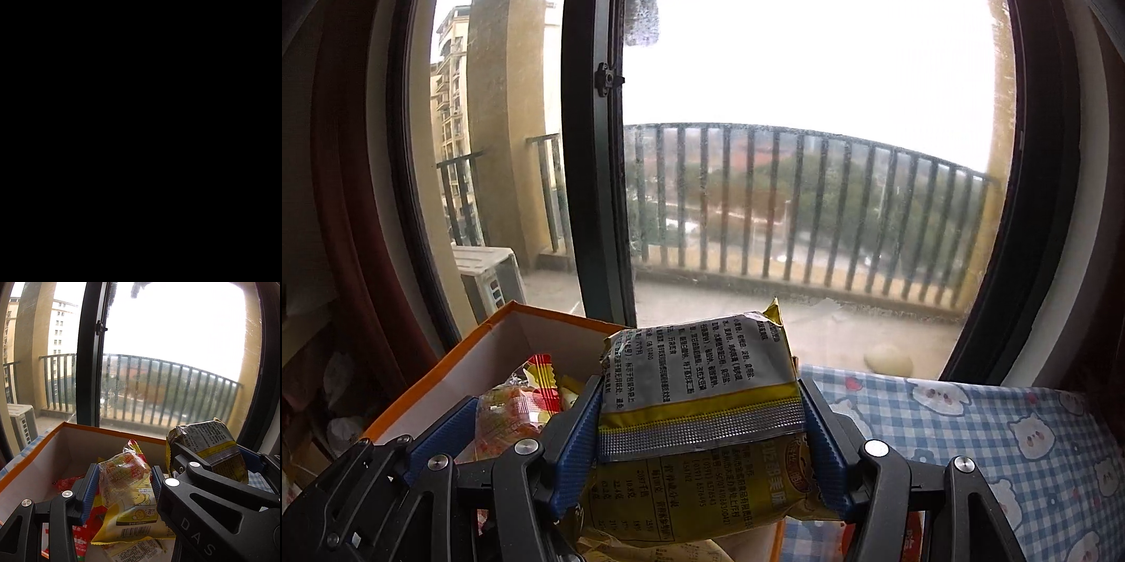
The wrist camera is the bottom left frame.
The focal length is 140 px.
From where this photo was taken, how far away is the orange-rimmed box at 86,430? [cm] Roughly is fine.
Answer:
~27 cm.
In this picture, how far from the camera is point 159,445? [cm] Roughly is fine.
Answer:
~26 cm.
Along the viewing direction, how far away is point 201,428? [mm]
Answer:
~131 mm.
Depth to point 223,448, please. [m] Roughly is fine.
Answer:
~0.12 m.
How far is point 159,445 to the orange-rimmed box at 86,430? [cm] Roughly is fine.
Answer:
~14 cm.
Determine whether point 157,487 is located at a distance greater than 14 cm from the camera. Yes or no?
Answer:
No.
